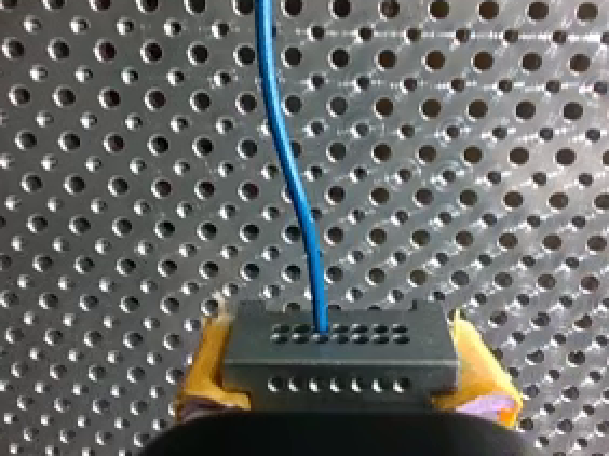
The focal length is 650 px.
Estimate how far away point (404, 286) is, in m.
0.311
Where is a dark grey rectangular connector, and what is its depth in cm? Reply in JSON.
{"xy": [381, 364], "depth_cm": 11.3}
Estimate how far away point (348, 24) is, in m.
0.271
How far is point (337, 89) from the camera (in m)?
0.280
